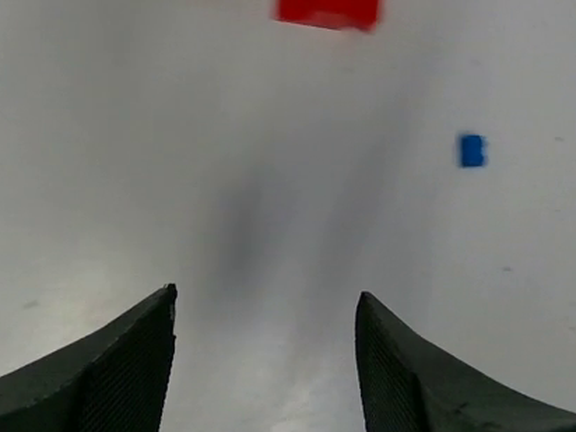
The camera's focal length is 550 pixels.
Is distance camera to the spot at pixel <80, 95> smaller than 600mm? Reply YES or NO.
YES

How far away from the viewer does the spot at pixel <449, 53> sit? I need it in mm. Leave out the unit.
281

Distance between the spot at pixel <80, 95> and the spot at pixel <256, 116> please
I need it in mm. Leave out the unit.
81

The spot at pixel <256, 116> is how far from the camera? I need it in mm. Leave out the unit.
263

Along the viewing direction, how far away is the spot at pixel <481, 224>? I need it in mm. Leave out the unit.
280

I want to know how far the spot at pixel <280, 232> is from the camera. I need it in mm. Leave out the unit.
263

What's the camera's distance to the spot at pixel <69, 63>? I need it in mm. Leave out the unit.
250

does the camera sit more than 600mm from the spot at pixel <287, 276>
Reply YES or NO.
NO

